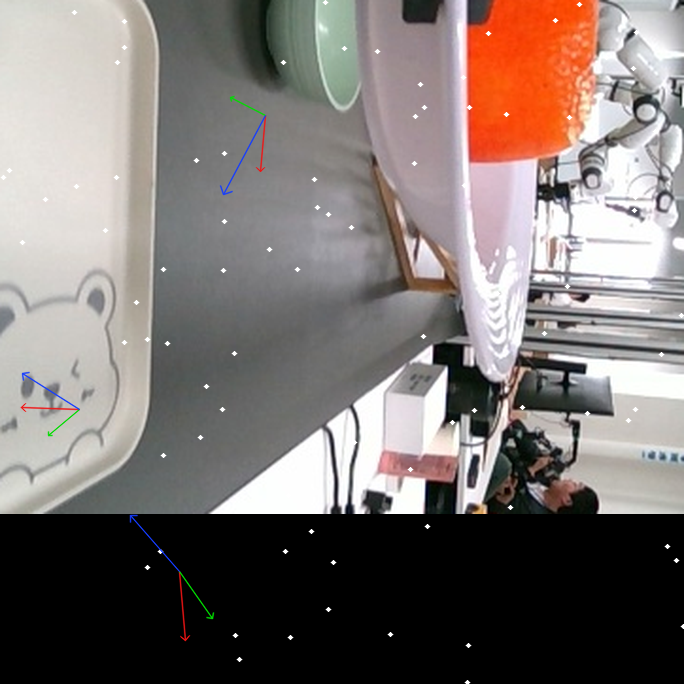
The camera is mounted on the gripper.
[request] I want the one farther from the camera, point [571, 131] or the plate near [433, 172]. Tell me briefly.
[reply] Point [571, 131].
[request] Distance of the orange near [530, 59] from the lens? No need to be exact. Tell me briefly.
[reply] Estimated at 0.18 m.
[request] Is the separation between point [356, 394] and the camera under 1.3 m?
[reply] Yes
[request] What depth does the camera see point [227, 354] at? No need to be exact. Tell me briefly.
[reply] 0.58 m or so.
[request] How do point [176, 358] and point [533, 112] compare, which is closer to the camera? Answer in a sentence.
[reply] I'd say point [533, 112].
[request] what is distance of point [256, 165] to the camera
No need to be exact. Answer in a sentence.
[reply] It's roughly 0.60 m from the lens.
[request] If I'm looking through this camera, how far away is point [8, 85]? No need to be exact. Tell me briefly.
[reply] Around 0.34 m.
